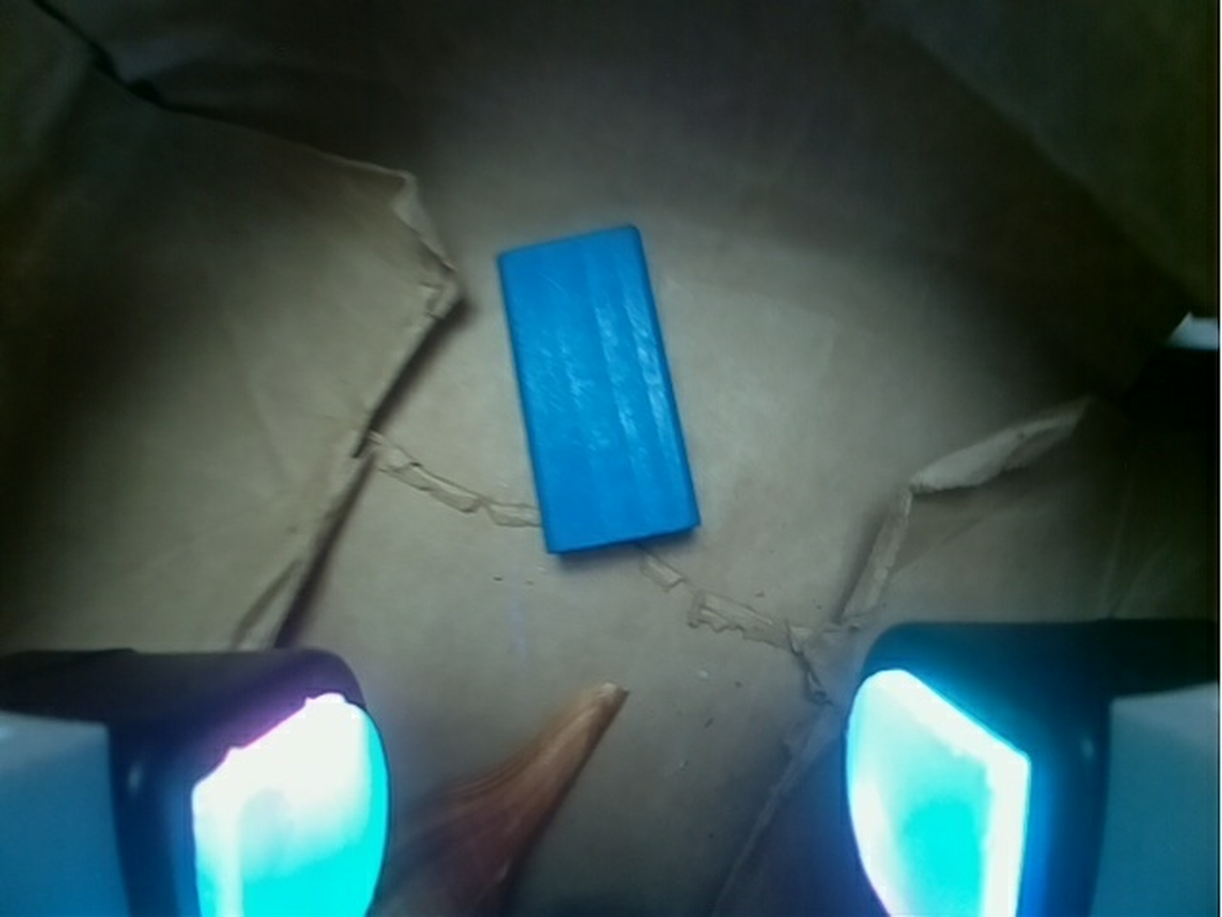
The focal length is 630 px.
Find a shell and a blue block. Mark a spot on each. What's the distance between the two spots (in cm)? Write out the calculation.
Shell: pixel (526, 791), depth ~ 12.2 cm
Blue block: pixel (594, 386), depth ~ 11.9 cm
Offset in the image plane ~ 8.0 cm
Depth offset = 12.2 - 11.9 = 0.3 cm
Straight-line distance = sqrt(offset in the image plane**2 + depth offset**2) = sqrt(8.0**2 + 0.3**2) = 8.0 cm
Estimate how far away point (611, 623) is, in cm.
12.9
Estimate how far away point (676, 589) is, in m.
0.13
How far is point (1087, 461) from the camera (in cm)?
11.7
